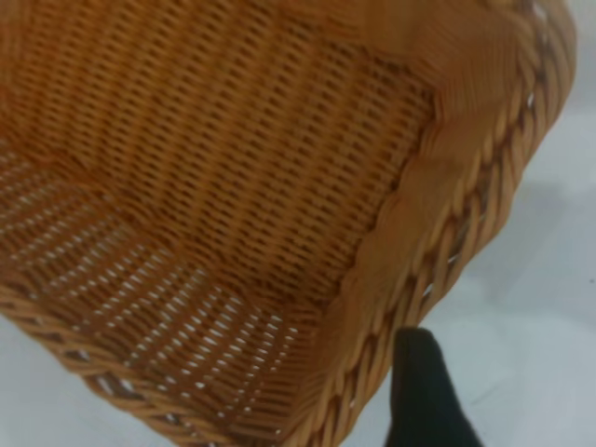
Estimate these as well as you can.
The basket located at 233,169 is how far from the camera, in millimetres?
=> 281 mm or so.
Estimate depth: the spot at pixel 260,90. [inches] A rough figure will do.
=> Depth: 11 in.
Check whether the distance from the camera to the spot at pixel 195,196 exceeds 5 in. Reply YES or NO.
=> YES.
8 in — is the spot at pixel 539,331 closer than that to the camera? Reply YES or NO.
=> NO.
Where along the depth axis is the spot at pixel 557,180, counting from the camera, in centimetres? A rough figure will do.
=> About 25 cm from the camera.
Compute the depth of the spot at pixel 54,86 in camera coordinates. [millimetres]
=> The depth is 299 mm.
